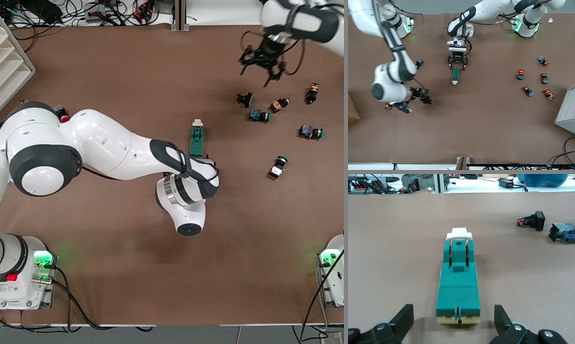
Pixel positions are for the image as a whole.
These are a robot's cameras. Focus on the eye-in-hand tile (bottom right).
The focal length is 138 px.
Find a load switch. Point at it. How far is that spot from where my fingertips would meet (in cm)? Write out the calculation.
Where the fingertips would meet: pixel (453, 312), depth ≈ 16.4 cm
Load switch: pixel (458, 282), depth ≈ 15.6 cm
Ahead = object depth − fingertip depth = 15.6 − 16.4 = -0.8 cm
Right of the fingertips ≈ 0.6 cm
Down from the fingertips ≈ -3.8 cm
Total distance = √(ahead² + right² + down²) = √((-0.8)² + 0.6² + (-3.8)²) = 3.9 cm
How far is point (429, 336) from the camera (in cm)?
13.7
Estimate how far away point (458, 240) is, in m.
0.20
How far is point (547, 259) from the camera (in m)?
0.24
